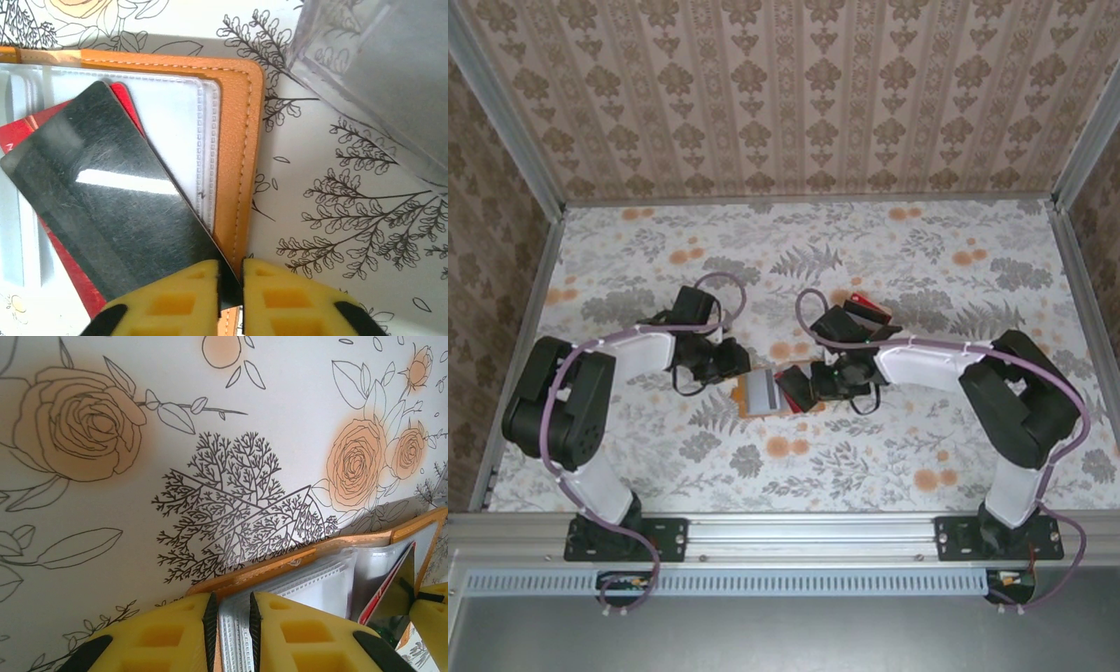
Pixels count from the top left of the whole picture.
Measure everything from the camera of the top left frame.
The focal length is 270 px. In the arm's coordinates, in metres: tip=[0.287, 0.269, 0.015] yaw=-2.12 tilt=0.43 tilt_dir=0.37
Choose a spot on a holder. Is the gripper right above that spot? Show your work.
Holder: pixel (238, 140)
Spot straight below the gripper: (232, 266)
Error right in the picture ≈ 0.004 m
Error up in the picture ≈ 0.045 m
Picture right, in the arm's axes = (cos(yaw), sin(yaw)) = (cos(-2.12), sin(-2.12)) = (-0.522, -0.853)
Picture up, in the arm's axes = (-sin(yaw), cos(yaw)) = (0.853, -0.522)
Move = error right * picture right + error up * picture up = 0.004 * (-0.522, -0.853) + 0.045 * (0.853, -0.522) = (0.036, -0.027) m
Target = tip + move = (0.287, 0.269) + (0.036, -0.027) = (0.323, 0.242) m
Distance to move = sqrt(0.036^2 + (-0.027)^2) = 0.045 m
Lined up (within 0.02 m)? 0.045 >= 0.02, so no
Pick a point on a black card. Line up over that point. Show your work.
Black card: pixel (112, 203)
Spot straight below the gripper: (232, 266)
Error right in the picture ≈ -0.037 m
Error up in the picture ≈ 0.024 m
Picture right, in the arm's axes = (cos(yaw), sin(yaw)) = (cos(-2.12), sin(-2.12)) = (-0.522, -0.853)
Picture up, in the arm's axes = (-sin(yaw), cos(yaw)) = (0.853, -0.522)
Move = error right * picture right + error up * picture up = -0.037 * (-0.522, -0.853) + 0.024 * (0.853, -0.522) = (0.040, 0.019) m
Target = tip + move = (0.287, 0.269) + (0.040, 0.019) = (0.327, 0.288) m
Distance to move = sqrt(0.040^2 + 0.019^2) = 0.044 m
Already lined up (within 0.02 m)? 0.044 >= 0.02, so no
